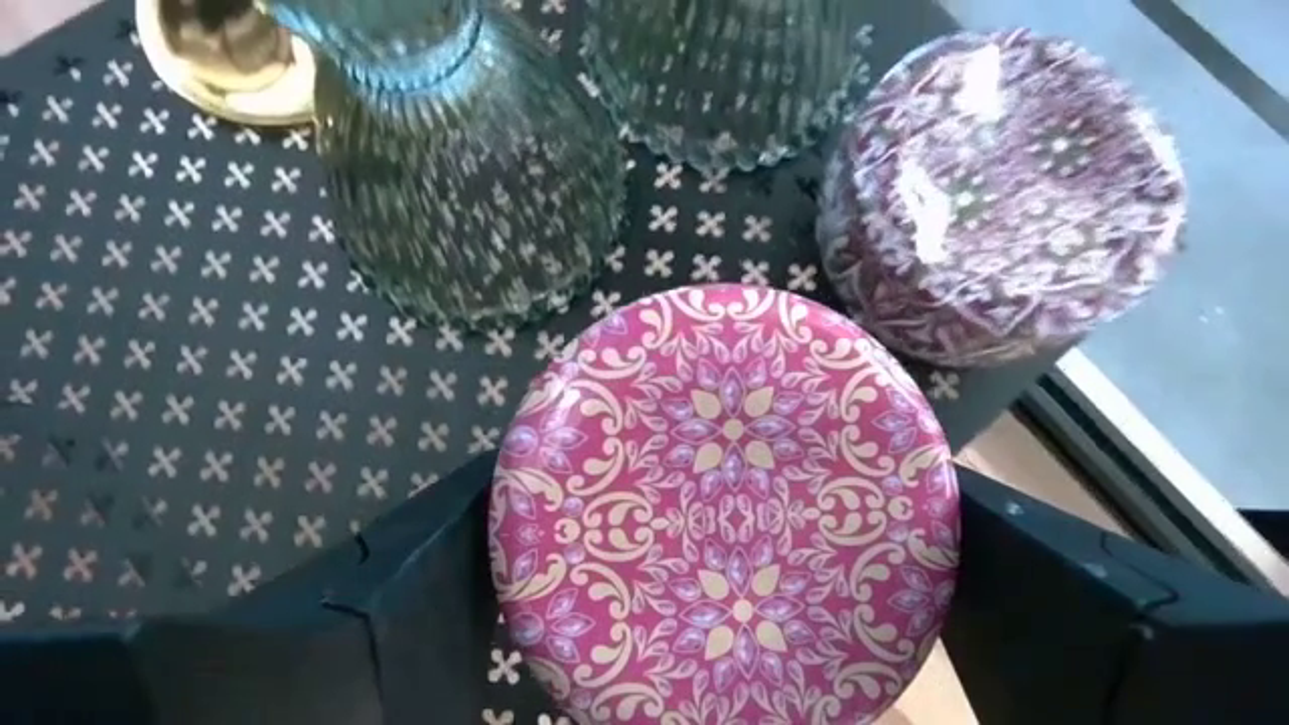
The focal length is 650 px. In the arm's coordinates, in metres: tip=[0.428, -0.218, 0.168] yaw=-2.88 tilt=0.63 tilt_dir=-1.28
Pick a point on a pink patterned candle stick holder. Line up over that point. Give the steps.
Pink patterned candle stick holder: pixel (728, 502)
Where the gripper would land: (718, 475)
Gap right in the picture ≈ -0.001 m
Gap up in the picture ≈ -0.006 m
Picture right, in the arm's axes = (cos(yaw), sin(yaw)) = (cos(-2.88), sin(-2.88)) = (-0.966, -0.259)
Picture up, in the arm's axes = (-sin(yaw), cos(yaw)) = (0.259, -0.966)
Move = gap right × picture right + gap up × picture up = -0.001 × (-0.966, -0.259) + (-0.006) × (0.259, -0.966) = (-0.001, 0.006) m
New position = tip + move = (0.428, -0.218) + (-0.001, 0.006) = (0.427, -0.212) m
Distance to move = √((-0.001)² + 0.006²) = 0.006 m
Lined up to begin with (within 0.02 m)? 0.006 < 0.02, so yes
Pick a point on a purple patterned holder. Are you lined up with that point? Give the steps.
Purple patterned holder: pixel (999, 192)
Where the gripper would land: (718, 475)
Gap right in the picture ≈ 0.051 m
Gap up in the picture ≈ 0.050 m
Picture right, in the arm's axes = (cos(yaw), sin(yaw)) = (cos(-2.88), sin(-2.88)) = (-0.966, -0.259)
Picture up, in the arm's axes = (-sin(yaw), cos(yaw)) = (0.259, -0.966)
Move = gap right × picture right + gap up × picture up = 0.051 × (-0.966, -0.259) + 0.050 × (0.259, -0.966) = (-0.036, -0.062) m
New position = tip + move = (0.428, -0.218) + (-0.036, -0.062) = (0.392, -0.280) m
Distance to move = √((-0.036)² + (-0.062)²) = 0.072 m
Lined up (within 0.02 m)? 0.072 ≥ 0.02, so no
